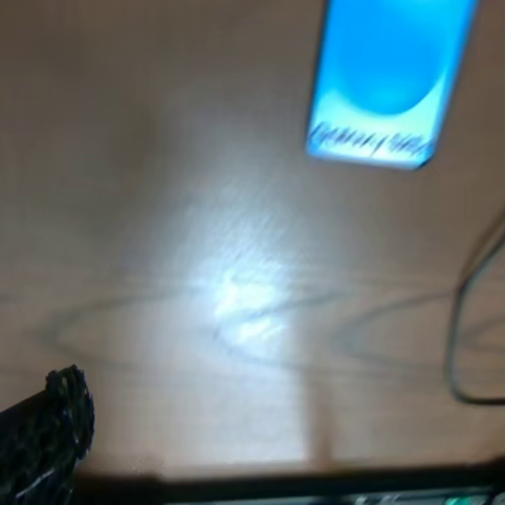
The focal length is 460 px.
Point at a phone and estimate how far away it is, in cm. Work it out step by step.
Location: (395, 37)
Edge pixels: (319, 65), (451, 85)
Size in the image = √((451 - 319)² + (85 - 65)²) = 134 px
Real size ≈ 7.2 cm
Depth = focal length × real size / size in the image = 460 × 7.2 / 134 = 24.7 cm
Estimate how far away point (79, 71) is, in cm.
23.6
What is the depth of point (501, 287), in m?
0.335
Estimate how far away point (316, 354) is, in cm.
34.7
